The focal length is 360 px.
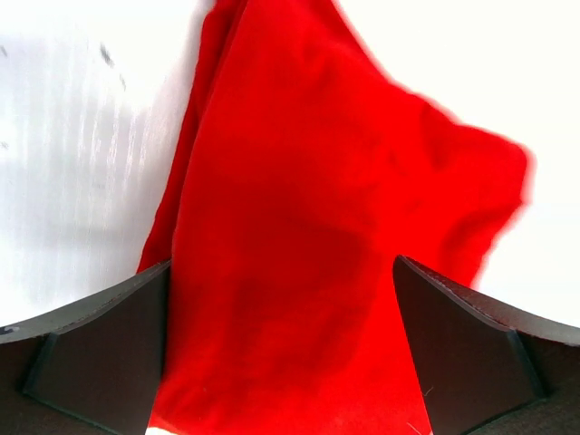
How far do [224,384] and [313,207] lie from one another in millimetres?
81

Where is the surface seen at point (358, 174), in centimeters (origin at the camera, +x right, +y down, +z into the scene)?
(3.1, -2.2, 15.5)

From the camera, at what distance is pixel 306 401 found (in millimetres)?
163

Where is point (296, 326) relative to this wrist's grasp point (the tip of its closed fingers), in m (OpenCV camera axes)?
(0.006, 0.028, 0.006)

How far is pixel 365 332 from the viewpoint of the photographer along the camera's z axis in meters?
0.168

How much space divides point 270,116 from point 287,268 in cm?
6.2

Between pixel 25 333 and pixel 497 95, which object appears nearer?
pixel 25 333

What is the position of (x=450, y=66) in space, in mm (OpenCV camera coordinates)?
(94, -90, 202)

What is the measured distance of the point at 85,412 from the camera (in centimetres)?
8.1

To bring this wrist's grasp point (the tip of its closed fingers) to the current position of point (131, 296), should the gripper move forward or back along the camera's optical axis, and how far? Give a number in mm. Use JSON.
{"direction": "back", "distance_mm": 47}

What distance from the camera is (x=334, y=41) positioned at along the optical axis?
0.484 feet

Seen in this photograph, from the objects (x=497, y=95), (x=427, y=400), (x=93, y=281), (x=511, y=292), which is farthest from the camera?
(x=511, y=292)

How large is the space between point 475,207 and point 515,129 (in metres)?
0.078

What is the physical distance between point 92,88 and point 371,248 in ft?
0.445

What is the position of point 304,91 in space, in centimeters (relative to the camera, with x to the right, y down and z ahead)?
(0.8, -5.3, 14.2)

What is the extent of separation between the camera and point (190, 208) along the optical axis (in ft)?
0.444

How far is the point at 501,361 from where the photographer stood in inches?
2.89

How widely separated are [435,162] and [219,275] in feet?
0.379

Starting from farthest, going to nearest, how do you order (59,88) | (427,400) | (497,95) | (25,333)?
(497,95), (59,88), (427,400), (25,333)

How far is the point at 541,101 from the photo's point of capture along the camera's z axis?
0.740ft

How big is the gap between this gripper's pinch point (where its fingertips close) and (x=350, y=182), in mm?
46

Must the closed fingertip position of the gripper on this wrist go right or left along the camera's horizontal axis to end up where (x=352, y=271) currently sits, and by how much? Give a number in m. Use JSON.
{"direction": "right", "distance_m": 0.032}

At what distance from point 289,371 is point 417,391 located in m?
0.076

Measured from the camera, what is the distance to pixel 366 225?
0.528 feet

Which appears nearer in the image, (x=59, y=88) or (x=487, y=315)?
(x=487, y=315)

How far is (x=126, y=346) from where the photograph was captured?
10.0cm

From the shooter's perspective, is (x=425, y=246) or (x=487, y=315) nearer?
(x=487, y=315)
